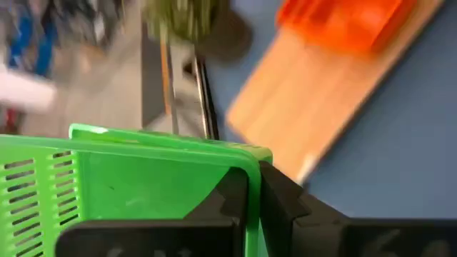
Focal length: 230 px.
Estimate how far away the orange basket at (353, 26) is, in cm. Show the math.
Real size ≈ 14.6 cm
Opposite edges: (288, 27), (399, 27)
Size in pixels = 399 − 288 = 111 px
Distance from the camera = focal length × real size / size in pixels = 230 × 14.6 / 111 = 30.3 cm
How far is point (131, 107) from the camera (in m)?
2.54
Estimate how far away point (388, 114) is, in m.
0.31
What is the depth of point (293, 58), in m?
0.38
